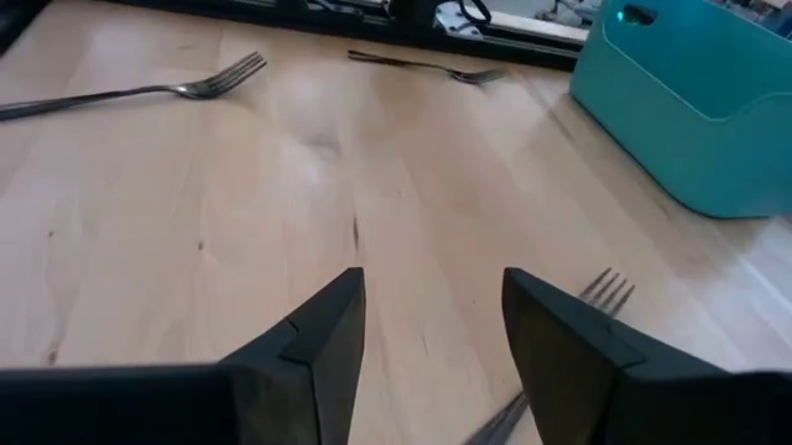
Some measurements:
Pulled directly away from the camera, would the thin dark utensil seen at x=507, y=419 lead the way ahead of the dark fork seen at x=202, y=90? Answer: no
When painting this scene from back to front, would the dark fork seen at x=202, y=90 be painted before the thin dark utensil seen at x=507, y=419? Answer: yes
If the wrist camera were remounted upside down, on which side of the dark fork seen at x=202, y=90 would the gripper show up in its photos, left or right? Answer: left
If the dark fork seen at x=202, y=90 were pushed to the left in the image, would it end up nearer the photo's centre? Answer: no
